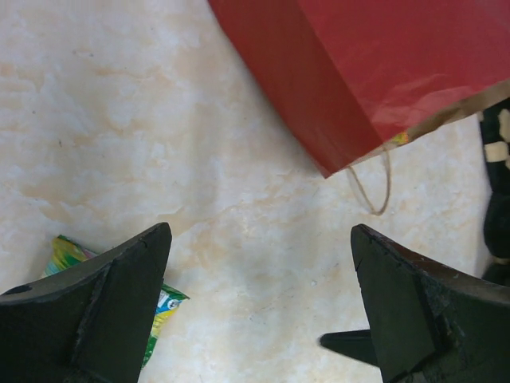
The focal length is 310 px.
Ignoring left-right and up-down, how far ahead of the fingers along the gripper's pointing direction is the bag at <356, 75>?
A) 53.3 centimeters B) 26.6 centimeters C) 106.9 centimeters D) 13.3 centimeters
D
gripper to the green packet: go left or go right?
A) right B) left
B
Align with the bag at <356, 75>: left or right?
A) left B) right
B
